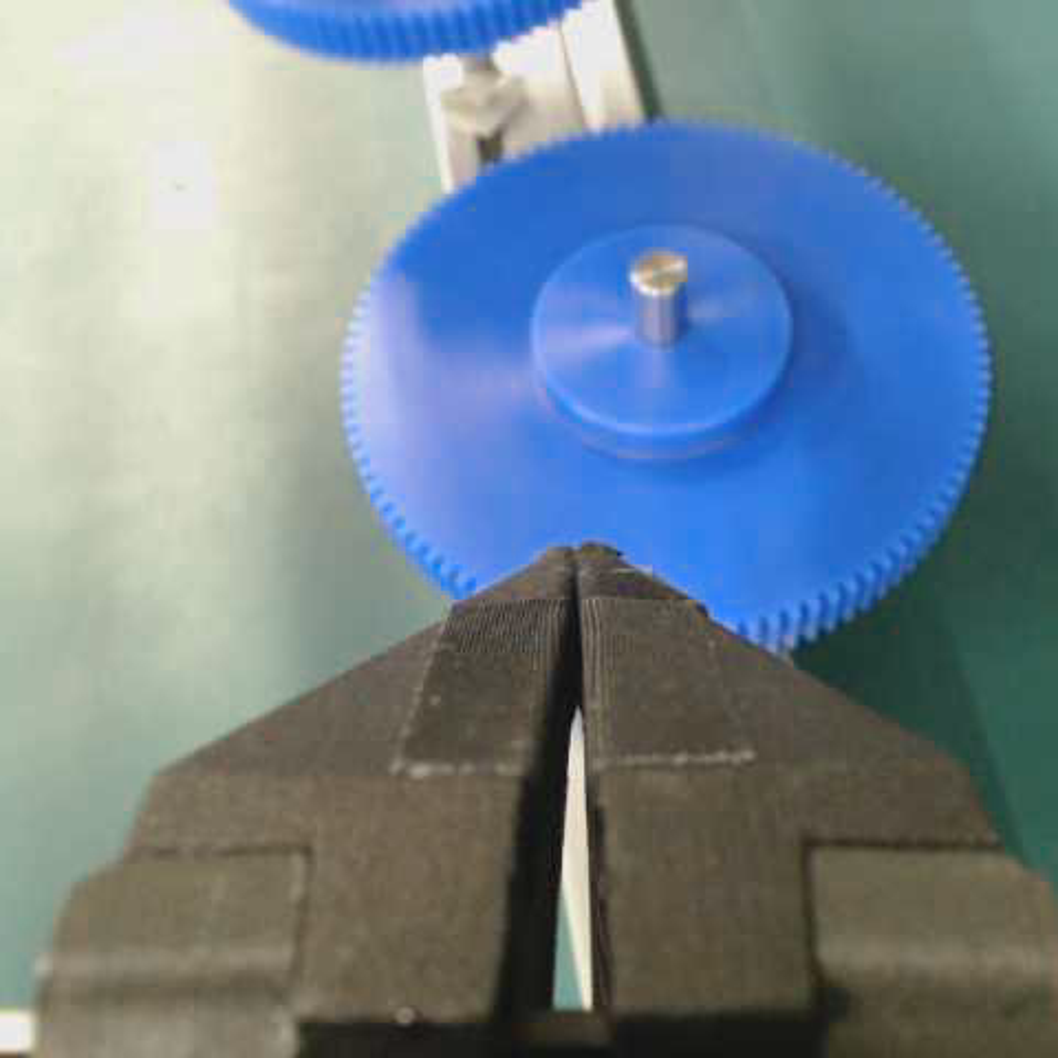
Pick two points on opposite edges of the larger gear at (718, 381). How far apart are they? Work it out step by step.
Actual span ≈ 15.0 cm
Edge pixels: (353, 323), (985, 424)
Span in the image = √((985 − 353)² + (424 − 323)²) = 640 px
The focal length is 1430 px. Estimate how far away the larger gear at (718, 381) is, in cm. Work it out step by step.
Depth = focal length × actual span ÷ span in the image = 1430 × 15.0 ÷ 640 = 33.5 cm
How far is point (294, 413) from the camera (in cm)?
40.1
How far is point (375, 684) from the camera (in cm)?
10.9
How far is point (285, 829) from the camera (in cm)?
8.4
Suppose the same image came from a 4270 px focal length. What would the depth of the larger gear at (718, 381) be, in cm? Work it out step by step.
Depth = focal length × actual span ÷ span in the image = 4270 × 15.0 ÷ 640 = 100.1 cm
